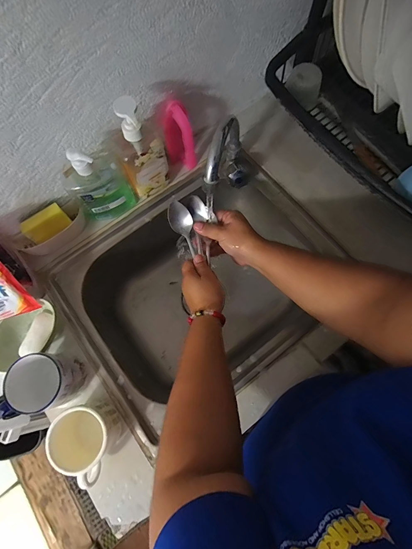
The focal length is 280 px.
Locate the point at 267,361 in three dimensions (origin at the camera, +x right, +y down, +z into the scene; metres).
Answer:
(0.107, 0.152, 0.498)

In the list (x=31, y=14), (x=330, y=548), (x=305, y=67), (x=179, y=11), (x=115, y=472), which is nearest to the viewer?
(x=330, y=548)

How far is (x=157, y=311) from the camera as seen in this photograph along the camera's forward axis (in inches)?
27.64

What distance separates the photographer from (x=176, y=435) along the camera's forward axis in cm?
31.2

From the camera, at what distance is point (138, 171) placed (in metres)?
0.495

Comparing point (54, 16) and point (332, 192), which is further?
point (332, 192)

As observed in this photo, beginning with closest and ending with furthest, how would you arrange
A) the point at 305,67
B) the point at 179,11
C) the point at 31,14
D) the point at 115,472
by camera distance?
the point at 31,14, the point at 179,11, the point at 115,472, the point at 305,67

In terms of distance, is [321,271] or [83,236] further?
[83,236]

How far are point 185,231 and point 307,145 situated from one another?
31.7 cm

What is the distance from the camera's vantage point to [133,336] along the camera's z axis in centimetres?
68.5

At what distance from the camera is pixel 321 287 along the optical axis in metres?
0.398

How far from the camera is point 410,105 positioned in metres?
0.433

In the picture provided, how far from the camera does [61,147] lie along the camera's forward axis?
1.475ft

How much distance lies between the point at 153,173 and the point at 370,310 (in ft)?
1.361

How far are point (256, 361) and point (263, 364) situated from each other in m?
0.013

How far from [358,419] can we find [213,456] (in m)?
0.150

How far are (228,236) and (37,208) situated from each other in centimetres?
34.3

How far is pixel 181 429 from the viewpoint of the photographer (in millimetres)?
314

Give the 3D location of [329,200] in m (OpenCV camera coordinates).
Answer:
(0.240, -0.143, 0.552)

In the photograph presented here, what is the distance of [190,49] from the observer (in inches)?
18.22

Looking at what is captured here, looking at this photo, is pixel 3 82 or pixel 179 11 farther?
pixel 179 11

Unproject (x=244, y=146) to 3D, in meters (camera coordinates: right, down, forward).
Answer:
(0.087, -0.288, 0.637)

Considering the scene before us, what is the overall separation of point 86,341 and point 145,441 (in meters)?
0.199
